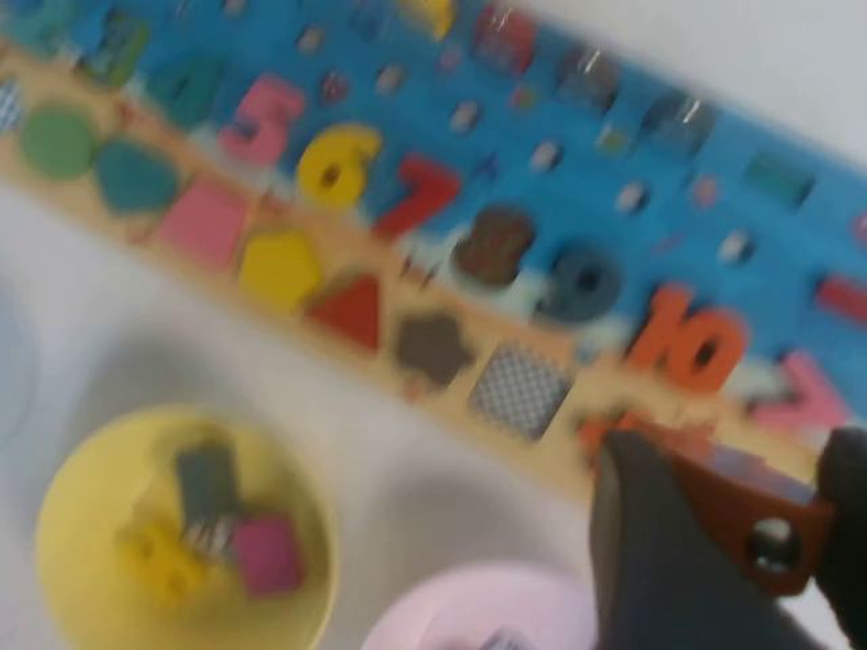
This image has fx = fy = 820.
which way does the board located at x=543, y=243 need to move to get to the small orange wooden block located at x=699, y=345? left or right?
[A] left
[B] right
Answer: B
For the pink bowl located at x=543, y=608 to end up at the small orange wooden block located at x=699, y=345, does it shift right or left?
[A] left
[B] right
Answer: B
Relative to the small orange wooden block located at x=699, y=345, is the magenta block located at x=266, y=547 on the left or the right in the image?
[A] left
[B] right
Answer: A
